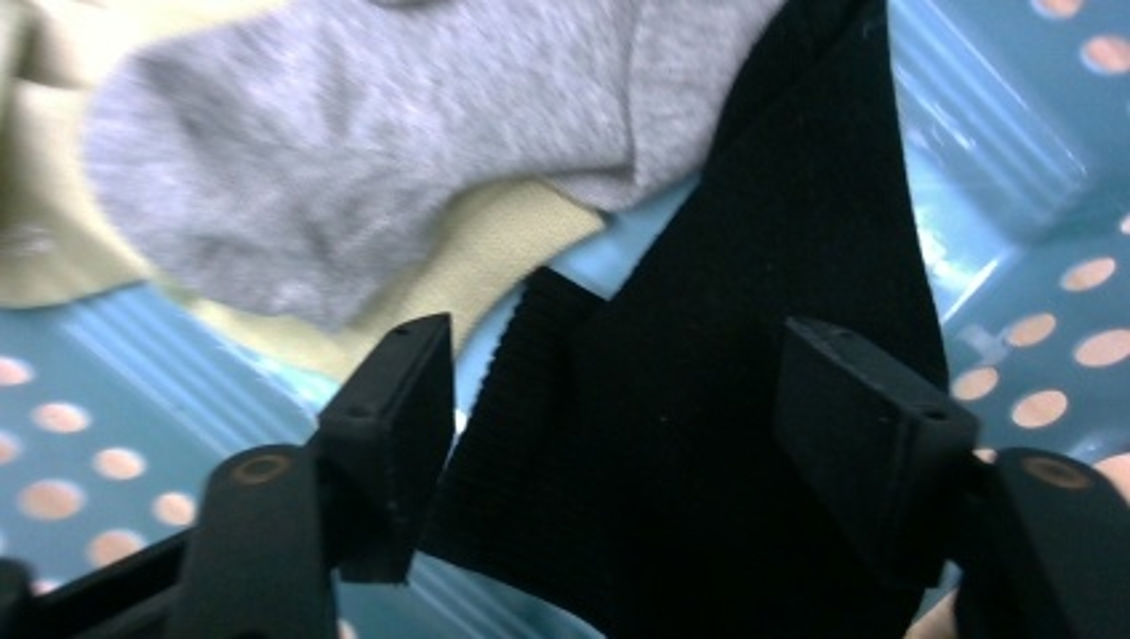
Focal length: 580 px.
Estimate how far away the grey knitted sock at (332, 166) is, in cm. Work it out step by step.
True size ~ 11.1 cm
Edges: (86, 166), (696, 166)
Apparent size = 696 - 86 = 610 px
Distance = focal length * true size / apparent size = 580 * 11.1 / 610 = 10.6 cm
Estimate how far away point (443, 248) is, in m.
0.126
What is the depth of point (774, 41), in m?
0.112
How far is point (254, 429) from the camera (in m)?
0.141
